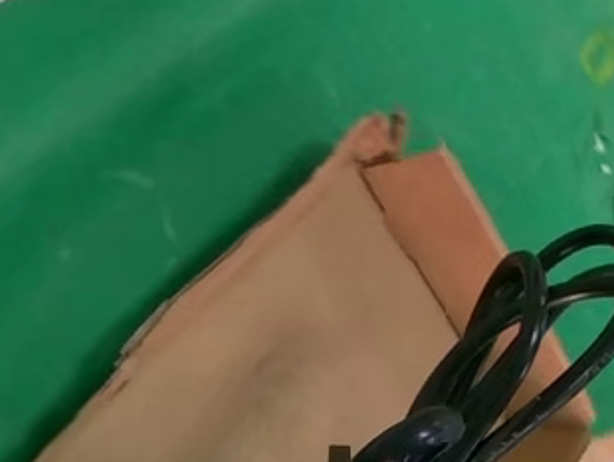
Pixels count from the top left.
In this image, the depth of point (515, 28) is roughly four hundred seventy-five millimetres.
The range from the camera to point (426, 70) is four hundred twenty-six millimetres.
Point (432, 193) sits three hundred sixty-five millimetres from the camera.
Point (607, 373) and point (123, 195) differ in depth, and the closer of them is point (123, 195).
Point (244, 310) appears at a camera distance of three hundred forty-four millimetres.
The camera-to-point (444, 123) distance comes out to four hundred thirty-one millimetres.
